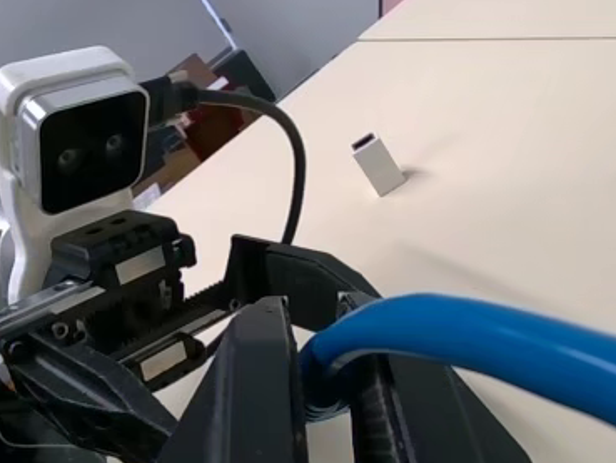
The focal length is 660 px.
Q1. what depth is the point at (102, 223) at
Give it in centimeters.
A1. I'd estimate 22.0 cm.

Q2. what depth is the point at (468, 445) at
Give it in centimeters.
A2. I'd estimate 6.7 cm.

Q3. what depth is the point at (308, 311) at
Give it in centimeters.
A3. I'd estimate 21.4 cm.

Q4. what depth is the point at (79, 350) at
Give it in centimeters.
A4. I'd estimate 17.7 cm.

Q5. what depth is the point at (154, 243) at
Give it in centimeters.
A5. I'd estimate 21.3 cm.

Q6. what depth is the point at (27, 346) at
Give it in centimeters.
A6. I'd estimate 18.9 cm.

